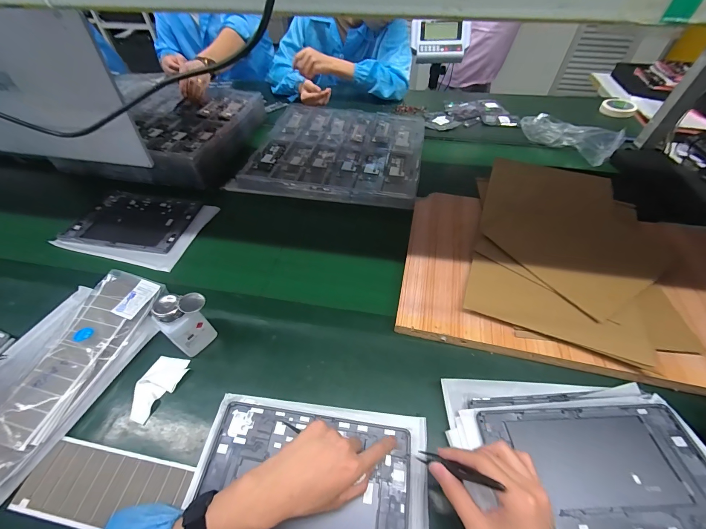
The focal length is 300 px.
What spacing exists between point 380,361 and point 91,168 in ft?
2.954

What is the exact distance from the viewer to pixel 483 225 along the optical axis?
0.618m

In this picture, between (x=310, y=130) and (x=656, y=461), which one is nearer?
(x=656, y=461)

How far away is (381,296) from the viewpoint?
570 millimetres

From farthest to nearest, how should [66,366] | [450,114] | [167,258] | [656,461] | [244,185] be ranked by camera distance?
[450,114], [244,185], [167,258], [66,366], [656,461]

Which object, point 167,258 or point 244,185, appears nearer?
point 167,258

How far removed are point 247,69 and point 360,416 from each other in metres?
1.399

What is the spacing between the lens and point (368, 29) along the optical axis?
3.553ft

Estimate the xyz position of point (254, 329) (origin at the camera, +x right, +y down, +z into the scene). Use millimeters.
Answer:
(-164, 107, 501)

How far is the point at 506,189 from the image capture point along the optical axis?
2.247 feet

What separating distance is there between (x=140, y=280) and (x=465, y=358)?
1.856 feet

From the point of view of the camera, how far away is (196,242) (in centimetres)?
64.4

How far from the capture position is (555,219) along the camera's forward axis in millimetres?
651

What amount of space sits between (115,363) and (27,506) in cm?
17.5

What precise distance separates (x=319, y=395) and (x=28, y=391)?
390 mm

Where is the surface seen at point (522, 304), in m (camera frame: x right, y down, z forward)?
(0.280, 0.067, 0.499)

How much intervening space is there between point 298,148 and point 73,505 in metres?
0.803

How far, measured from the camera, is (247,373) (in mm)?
464

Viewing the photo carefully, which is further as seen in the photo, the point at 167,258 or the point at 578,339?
the point at 167,258

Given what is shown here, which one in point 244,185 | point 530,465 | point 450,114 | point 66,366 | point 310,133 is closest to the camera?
point 530,465

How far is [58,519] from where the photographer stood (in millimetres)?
367

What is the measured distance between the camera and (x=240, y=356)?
1.557ft

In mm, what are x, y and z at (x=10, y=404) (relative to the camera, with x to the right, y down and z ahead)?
(-447, 183, 394)
